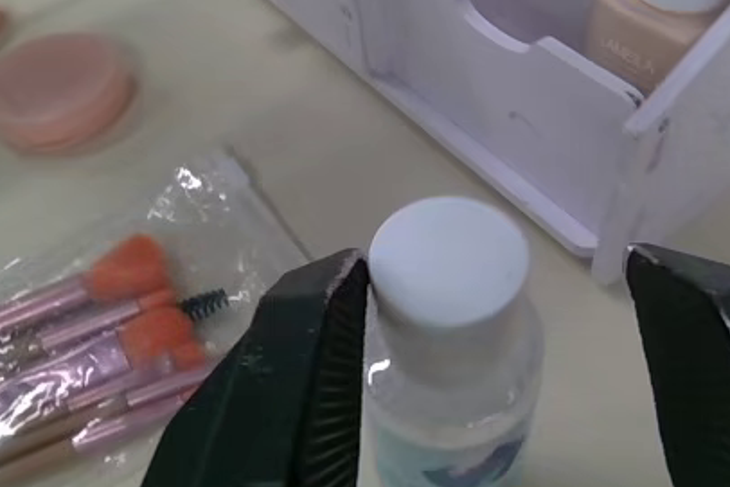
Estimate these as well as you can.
(1) If a laser pointer's dot moved from the bottle cap at pixel column 448, row 257 to the beige bottle at pixel column 653, row 9 on a screen displaying this picture, would it travel left or right?
Solution: right
(2) If the image is covered over from the top downward, is the beige bottle at pixel column 653, row 9 hidden before the bottle cap at pixel column 448, row 257?
Solution: yes
(3) If a loop walks image rows from top to bottom, which of the beige bottle at pixel column 653, row 9 or the bottle cap at pixel column 448, row 257 does it hit first?
Solution: the beige bottle
(4) If an object at the centre and the beige bottle at pixel column 653, row 9 were listed from left to right, would the beige bottle at pixel column 653, row 9 be listed after or before the centre object?
Solution: after
